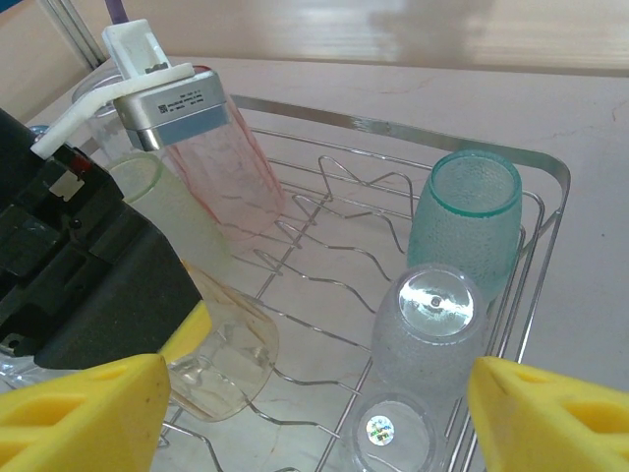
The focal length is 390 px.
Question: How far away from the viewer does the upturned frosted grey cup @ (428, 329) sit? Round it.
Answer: That's 20 cm.

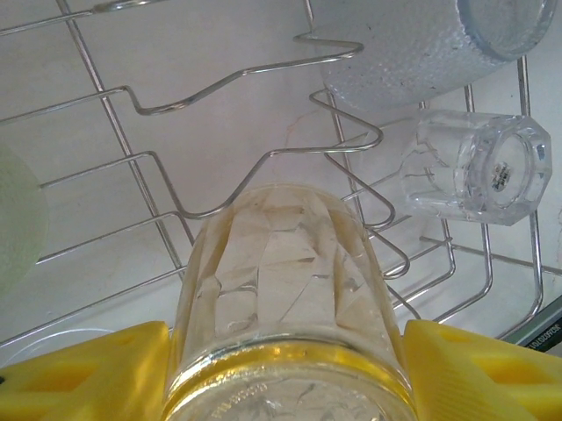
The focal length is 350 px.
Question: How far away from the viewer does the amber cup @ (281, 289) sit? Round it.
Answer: That's 8 cm.

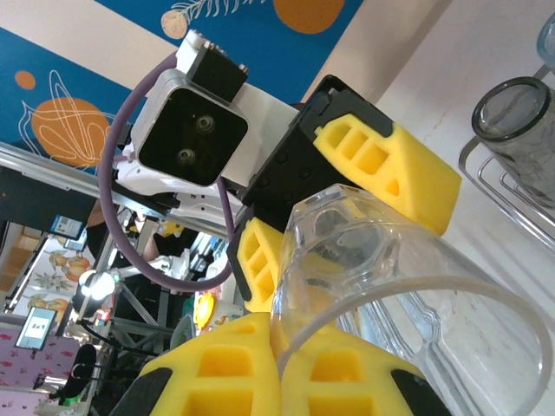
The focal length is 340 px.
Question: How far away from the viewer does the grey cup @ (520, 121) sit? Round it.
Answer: That's 28 cm.

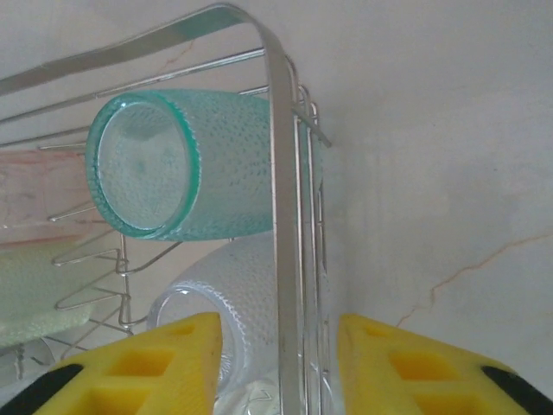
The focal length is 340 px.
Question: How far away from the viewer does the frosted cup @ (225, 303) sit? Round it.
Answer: That's 14 cm.

